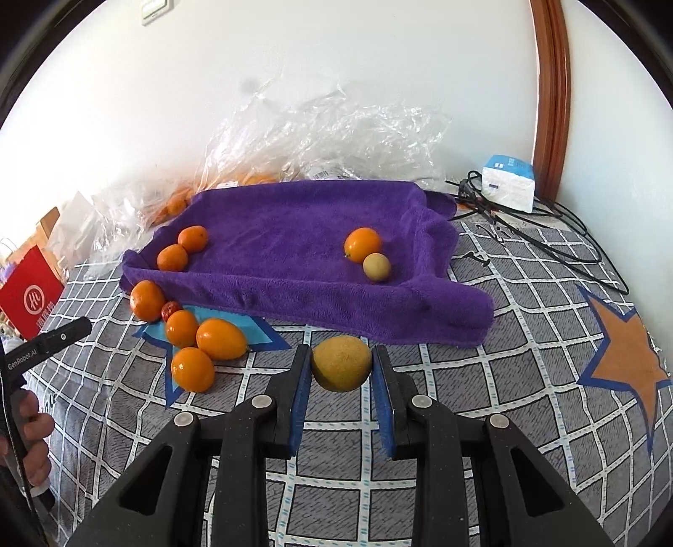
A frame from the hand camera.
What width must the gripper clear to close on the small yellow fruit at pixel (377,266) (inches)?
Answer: 1.0
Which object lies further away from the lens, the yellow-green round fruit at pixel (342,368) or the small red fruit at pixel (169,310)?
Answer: small red fruit
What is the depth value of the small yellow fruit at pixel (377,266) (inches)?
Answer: 8.5
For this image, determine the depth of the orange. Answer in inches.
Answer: 9.2
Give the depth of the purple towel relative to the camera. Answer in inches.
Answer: 10.5
